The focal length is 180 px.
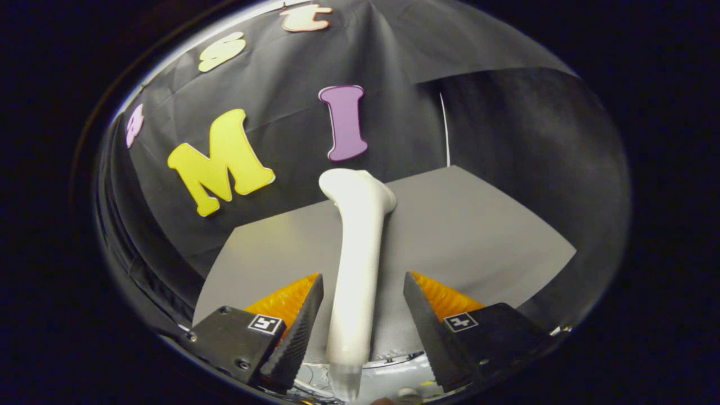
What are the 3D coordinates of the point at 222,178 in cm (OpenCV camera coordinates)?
(-45.7, -9.6, 43.9)

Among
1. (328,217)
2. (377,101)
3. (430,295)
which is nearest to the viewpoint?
(430,295)

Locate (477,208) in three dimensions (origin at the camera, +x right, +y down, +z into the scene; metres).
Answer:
(0.157, 0.006, 0.218)

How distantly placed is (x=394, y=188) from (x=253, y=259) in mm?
281

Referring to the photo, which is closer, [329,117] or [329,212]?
[329,212]

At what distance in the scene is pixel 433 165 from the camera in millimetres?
613

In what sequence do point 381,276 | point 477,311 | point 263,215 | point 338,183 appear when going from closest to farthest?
point 477,311 < point 381,276 < point 338,183 < point 263,215

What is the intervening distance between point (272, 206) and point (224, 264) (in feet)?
1.220

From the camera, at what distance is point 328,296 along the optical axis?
0.507ft

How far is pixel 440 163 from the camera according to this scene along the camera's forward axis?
1.995ft

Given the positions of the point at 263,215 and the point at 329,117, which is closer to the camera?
the point at 329,117

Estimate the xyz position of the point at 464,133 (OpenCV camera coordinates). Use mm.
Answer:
(295, -242, 437)

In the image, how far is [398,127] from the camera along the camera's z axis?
53.0cm

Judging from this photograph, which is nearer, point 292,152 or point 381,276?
point 381,276

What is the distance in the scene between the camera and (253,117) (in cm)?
40.8

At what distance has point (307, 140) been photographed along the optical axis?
0.508 metres

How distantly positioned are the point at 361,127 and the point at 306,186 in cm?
29.0

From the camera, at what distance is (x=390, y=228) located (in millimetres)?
230

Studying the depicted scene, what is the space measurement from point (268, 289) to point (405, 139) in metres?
0.586

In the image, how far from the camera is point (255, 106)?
0.391 meters

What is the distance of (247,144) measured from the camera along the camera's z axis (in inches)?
17.31

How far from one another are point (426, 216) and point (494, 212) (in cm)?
9.9

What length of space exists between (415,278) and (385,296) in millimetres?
40
